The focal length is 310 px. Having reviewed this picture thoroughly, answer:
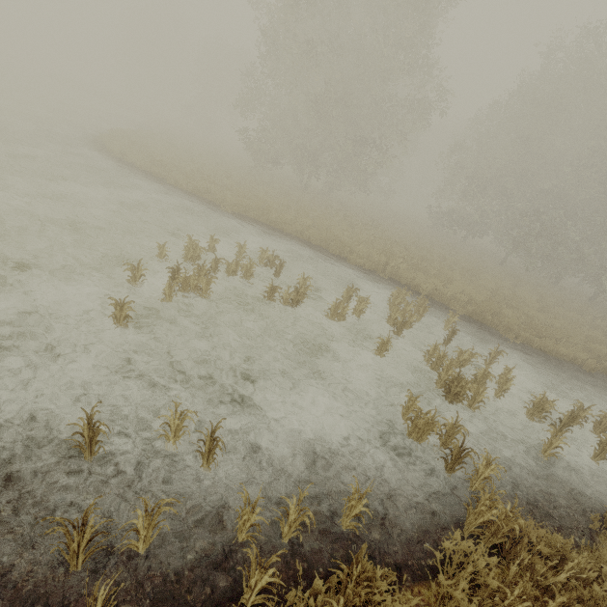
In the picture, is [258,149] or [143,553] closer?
[143,553]

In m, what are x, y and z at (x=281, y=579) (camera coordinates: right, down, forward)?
(-0.22, 2.75, 3.06)

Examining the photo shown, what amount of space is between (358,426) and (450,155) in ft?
94.4

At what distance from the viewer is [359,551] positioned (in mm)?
3306

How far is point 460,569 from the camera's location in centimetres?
343

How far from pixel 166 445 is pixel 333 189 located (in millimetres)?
26978

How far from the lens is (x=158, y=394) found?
4.72 metres

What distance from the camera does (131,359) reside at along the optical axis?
5.19 m

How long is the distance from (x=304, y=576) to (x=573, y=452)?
22.9 ft

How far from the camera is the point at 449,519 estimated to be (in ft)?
14.0

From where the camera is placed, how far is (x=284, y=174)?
1263 inches

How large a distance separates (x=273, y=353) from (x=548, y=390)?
8440 mm

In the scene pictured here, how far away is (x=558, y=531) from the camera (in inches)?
183

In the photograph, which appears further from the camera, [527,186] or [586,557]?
[527,186]

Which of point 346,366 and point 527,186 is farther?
point 527,186

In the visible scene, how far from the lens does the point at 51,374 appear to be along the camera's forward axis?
14.6ft

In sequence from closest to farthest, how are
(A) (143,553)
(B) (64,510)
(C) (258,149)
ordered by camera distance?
(A) (143,553) < (B) (64,510) < (C) (258,149)

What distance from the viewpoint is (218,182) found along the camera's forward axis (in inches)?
723

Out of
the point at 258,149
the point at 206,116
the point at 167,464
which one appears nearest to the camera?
the point at 167,464

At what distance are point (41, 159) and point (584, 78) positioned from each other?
3155cm

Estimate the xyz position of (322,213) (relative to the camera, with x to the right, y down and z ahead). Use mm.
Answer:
(1143, -5298, 18275)
